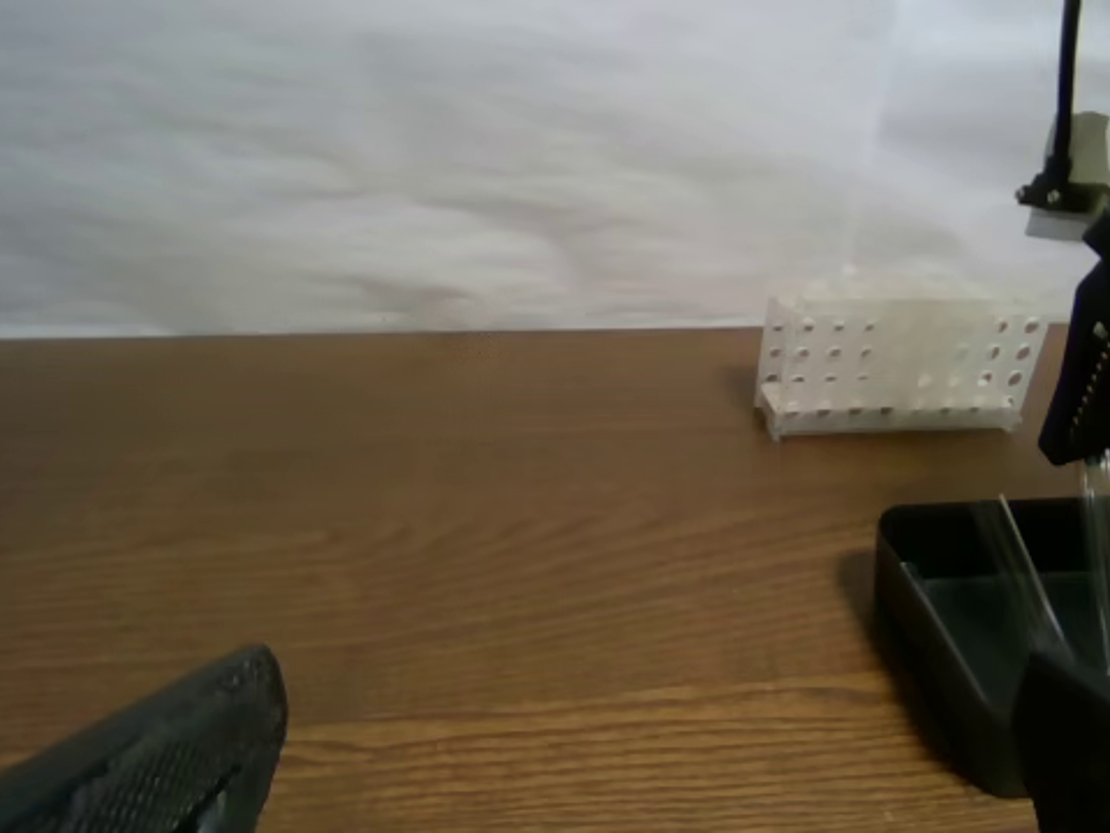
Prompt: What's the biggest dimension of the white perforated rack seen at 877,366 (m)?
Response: 0.187 m

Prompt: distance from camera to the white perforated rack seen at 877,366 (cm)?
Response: 48.7 cm

